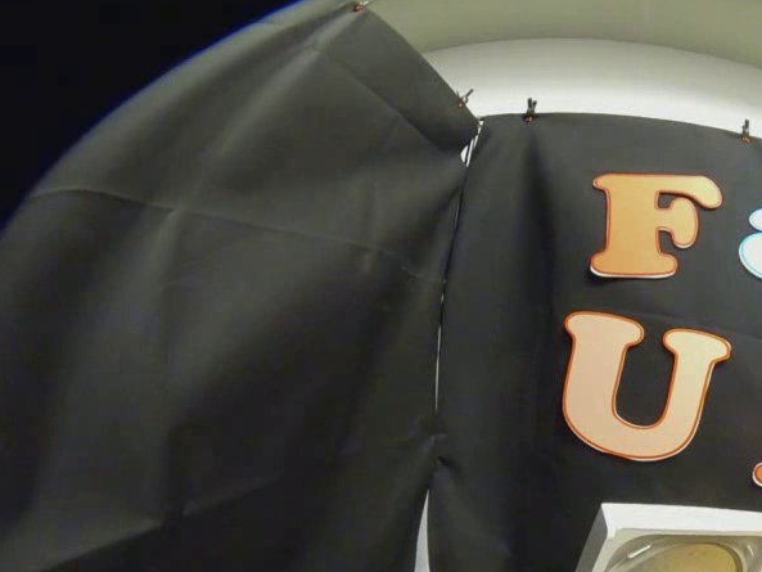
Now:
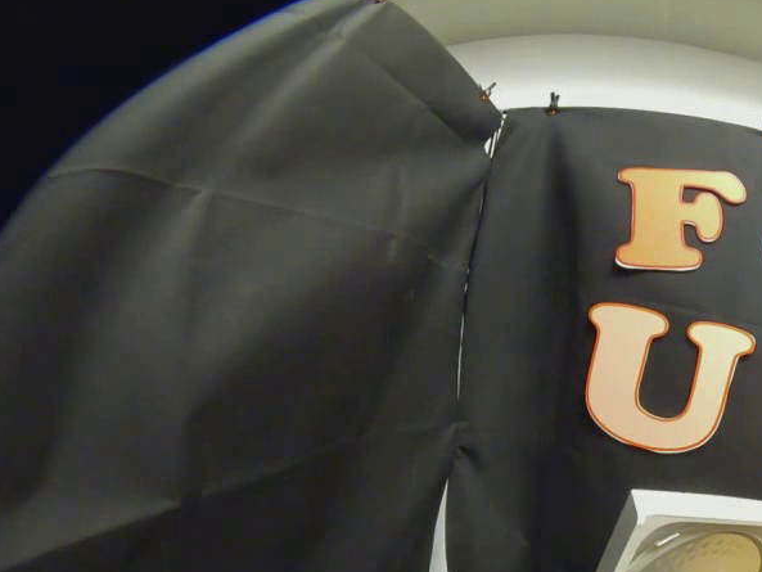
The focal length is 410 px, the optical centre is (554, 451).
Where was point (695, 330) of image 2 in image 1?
[671, 338]
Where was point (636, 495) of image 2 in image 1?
[607, 509]
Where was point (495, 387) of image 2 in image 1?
[472, 397]
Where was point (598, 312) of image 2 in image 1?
[573, 322]
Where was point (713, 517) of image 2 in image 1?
[684, 528]
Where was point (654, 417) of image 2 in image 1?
[631, 425]
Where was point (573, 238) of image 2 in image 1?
[549, 246]
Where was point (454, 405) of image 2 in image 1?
[432, 416]
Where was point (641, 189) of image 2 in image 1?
[616, 195]
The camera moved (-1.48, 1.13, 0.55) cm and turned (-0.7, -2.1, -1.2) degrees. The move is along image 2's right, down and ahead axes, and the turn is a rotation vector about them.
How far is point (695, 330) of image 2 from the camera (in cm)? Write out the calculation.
Same point in image 1: (671, 338)
Lens distortion: too large to triangulate
Estimated depth ≈ 71.7 cm
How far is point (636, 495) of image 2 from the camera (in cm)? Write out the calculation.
Same point in image 1: (607, 509)
Lens distortion: too large to triangulate
Estimated depth ≈ 37.0 cm
